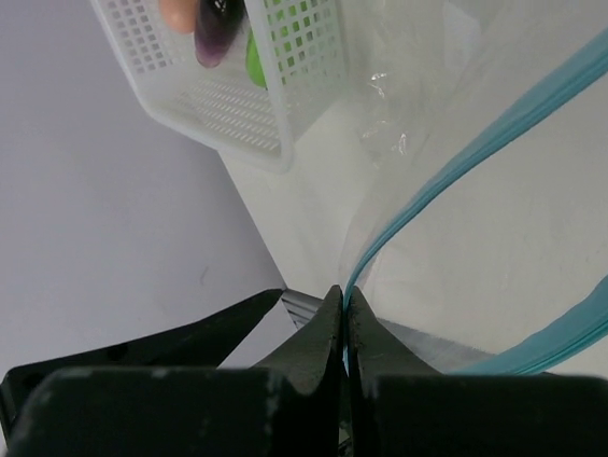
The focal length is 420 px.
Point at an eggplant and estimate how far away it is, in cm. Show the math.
Pixel: (224, 26)
Opposite edges: (195, 33), (237, 33)
Size in pixels = 237 − 195 = 42 px
Physical size ≈ 4.1 cm
Depth = focal length × physical size / size in pixels = 420 × 4.1 / 42 = 41.0 cm
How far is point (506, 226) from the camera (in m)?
0.365
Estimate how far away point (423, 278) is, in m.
0.493
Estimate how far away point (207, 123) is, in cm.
45.5
